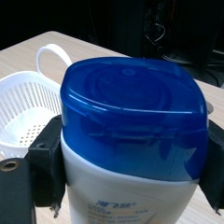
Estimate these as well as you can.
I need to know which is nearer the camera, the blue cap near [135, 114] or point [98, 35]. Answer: Closer: the blue cap near [135, 114]
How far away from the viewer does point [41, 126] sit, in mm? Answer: I'd estimate 362 millimetres.
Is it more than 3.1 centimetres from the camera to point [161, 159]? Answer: Yes.
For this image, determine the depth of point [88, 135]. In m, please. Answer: Its depth is about 0.064 metres.
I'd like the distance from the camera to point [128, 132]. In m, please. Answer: About 0.061 metres.
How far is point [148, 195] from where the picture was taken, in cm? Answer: It's about 7.1 centimetres away.
